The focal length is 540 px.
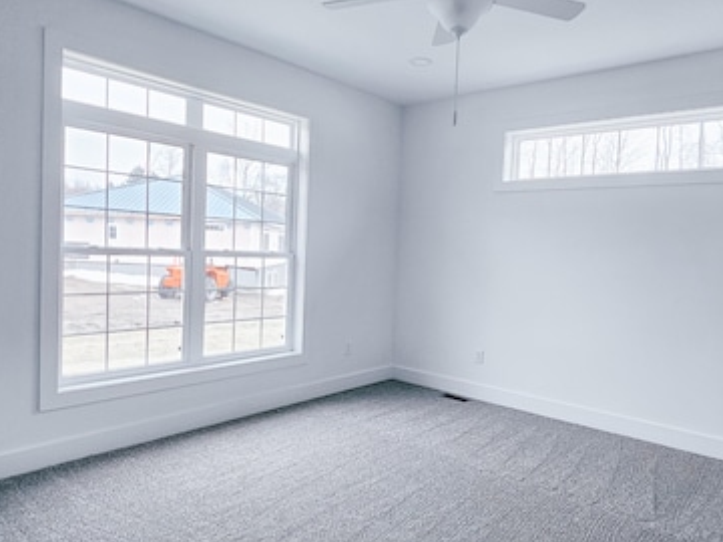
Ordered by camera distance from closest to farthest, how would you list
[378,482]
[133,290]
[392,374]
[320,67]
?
[378,482], [133,290], [320,67], [392,374]

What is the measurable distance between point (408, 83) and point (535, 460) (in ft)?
10.0

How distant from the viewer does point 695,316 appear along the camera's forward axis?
3.44m

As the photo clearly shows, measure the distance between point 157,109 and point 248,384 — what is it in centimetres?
202

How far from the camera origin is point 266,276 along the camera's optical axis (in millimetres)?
4357

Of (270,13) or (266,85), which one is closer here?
(270,13)

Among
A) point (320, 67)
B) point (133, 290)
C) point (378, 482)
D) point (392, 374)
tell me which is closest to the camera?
point (378, 482)

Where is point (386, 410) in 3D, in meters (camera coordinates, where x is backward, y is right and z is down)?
(-4.25, 0.22, 1.10)

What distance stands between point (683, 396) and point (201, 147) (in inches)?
146

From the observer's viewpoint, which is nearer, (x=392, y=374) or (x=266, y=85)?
(x=266, y=85)

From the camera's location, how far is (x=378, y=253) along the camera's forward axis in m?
5.07

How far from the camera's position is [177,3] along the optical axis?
10.7 feet

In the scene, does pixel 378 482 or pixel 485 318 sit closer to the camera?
pixel 378 482

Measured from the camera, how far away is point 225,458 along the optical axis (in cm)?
330

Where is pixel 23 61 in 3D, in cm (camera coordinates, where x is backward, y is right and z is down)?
(-297, -174, -109)

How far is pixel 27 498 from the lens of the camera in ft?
9.17

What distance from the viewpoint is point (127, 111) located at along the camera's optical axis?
137 inches

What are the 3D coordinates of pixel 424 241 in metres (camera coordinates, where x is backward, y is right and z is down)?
(-5.01, 0.61, -0.27)

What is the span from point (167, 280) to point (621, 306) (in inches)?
125

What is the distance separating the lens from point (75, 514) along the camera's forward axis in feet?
8.64

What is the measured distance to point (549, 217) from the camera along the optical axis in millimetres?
4163

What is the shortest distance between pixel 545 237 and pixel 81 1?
342 cm

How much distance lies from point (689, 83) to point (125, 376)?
4161mm
